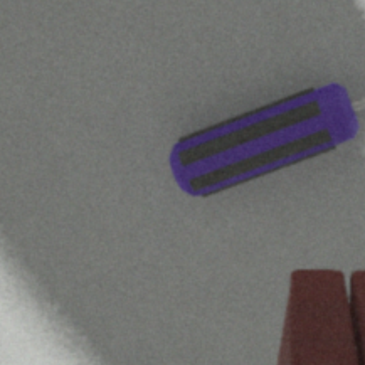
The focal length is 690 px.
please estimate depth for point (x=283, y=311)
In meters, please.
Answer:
Roughly 0.271 meters from the viewpoint.
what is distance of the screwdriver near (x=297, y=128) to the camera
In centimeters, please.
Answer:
22.6 centimeters from the camera.
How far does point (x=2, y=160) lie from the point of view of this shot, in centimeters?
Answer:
It's roughly 26.8 centimeters from the lens.
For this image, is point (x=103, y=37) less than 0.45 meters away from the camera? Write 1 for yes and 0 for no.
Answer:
1
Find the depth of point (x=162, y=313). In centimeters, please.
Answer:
Maybe 28.0 centimeters.
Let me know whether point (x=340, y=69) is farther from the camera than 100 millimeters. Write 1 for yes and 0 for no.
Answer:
1
